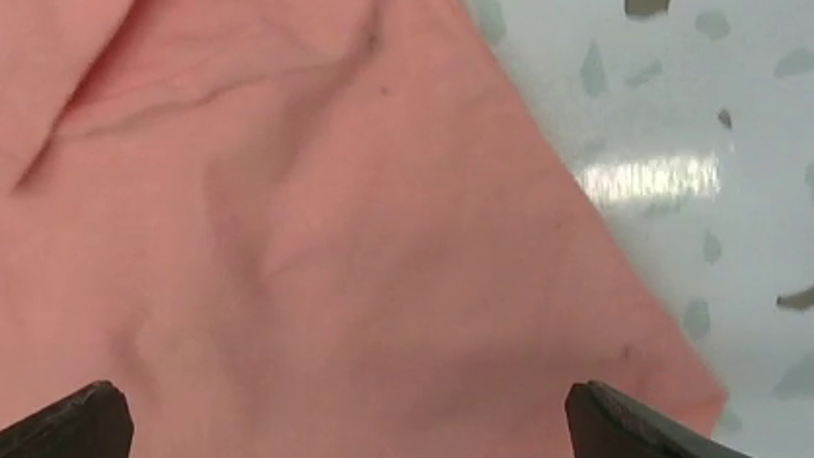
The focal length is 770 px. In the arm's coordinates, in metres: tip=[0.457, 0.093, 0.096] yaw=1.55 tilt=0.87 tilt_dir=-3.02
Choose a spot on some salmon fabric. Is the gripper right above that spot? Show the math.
Salmon fabric: at (170, 129)
Where the gripper would land: (391, 363)
Offset right in the image ~ -0.067 m
Offset up in the image ~ 0.070 m
Image right, in the arm's axes = (cos(yaw), sin(yaw)) = (cos(1.55), sin(1.55)) = (0.021, 1.000)
Image up, in the arm's axes = (-sin(yaw), cos(yaw)) = (-1.000, 0.021)
Move = offset right * image right + offset up * image up = -0.067 * (0.021, 1.000) + 0.070 * (-1.000, 0.021) = (-0.071, -0.066) m
New position = tip + move = (0.457, 0.093) + (-0.071, -0.066) = (0.386, 0.027) m
Length of the move = sqrt((-0.071)**2 + (-0.066)**2) = 0.097 m
Lined up (within 0.02 m)? 0.097 >= 0.02, so no
